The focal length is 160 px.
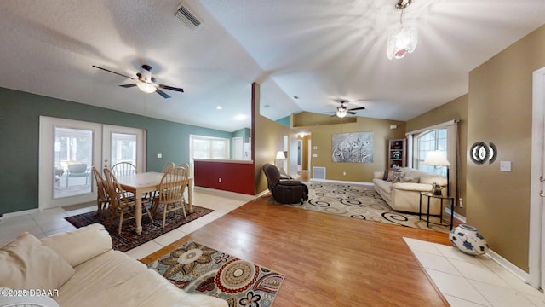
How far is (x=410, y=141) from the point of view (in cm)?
517

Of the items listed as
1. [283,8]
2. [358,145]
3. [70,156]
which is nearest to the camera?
[283,8]

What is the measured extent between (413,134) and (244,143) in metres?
6.49

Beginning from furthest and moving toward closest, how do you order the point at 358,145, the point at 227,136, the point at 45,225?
the point at 227,136 > the point at 358,145 > the point at 45,225

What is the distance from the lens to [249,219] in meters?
2.99

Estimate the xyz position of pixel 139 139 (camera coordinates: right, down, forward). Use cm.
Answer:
(-407, -43, 488)

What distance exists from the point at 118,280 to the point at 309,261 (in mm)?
1721

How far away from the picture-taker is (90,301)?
0.87 meters

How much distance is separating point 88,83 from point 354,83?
17.6 ft

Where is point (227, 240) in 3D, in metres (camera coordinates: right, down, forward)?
(-0.64, 1.24, 2.29)

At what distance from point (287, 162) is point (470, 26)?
589cm

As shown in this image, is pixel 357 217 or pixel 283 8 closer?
pixel 283 8

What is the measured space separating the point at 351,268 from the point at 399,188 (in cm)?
235

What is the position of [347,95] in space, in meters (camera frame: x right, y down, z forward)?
(1.93, -1.49, 4.14)

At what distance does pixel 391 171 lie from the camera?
459 cm

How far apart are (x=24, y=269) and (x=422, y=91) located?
528 centimetres

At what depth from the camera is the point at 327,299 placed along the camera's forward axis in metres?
1.40

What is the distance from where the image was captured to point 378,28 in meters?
1.92

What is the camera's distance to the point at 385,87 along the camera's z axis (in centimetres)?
328

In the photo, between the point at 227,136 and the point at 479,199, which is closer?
the point at 479,199

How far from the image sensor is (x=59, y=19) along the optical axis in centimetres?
192

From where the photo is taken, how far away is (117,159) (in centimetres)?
441

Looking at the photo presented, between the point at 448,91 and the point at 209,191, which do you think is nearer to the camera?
the point at 448,91
